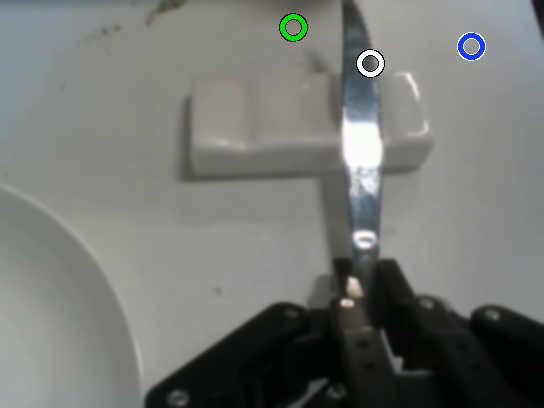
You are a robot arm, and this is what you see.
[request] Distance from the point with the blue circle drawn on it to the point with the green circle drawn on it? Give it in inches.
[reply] Straight line: 3.5 inches.
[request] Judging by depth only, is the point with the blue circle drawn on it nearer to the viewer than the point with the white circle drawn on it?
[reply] Nope
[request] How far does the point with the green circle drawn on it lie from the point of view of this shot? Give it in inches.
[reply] Depth: 10.1 inches.
